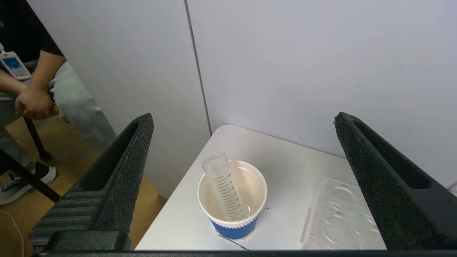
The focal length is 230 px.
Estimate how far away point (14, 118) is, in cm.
103.7
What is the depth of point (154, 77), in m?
0.47
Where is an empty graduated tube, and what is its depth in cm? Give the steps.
Location: (225, 185)
Endpoints: (213, 192), (235, 184)
Span in the image = √((235 - 213)² + (192 - 184)²) = 23 px
Actual span ≈ 2.9 cm
Depth = focal length · actual span / span in the image = 230 · 2.9 / 23 = 29.0 cm
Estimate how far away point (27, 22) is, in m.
0.87
